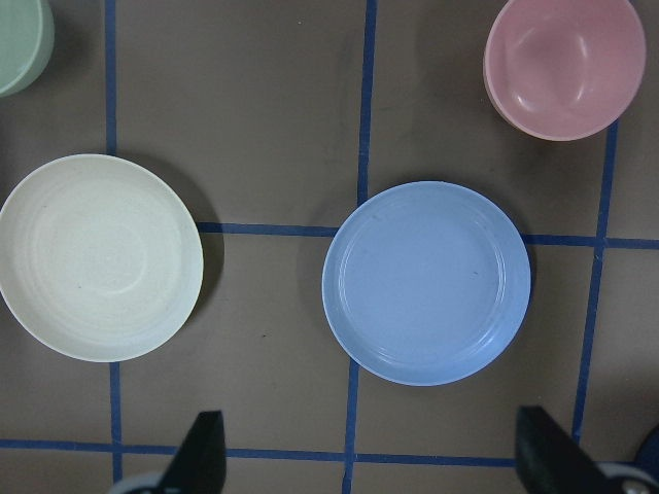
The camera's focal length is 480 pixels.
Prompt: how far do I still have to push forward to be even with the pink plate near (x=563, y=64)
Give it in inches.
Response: 12.1

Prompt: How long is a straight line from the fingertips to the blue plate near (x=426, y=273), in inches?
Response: 13.1

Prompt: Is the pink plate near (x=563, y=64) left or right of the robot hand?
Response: right

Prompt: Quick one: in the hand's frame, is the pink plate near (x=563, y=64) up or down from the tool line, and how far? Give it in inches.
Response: up: 7.7

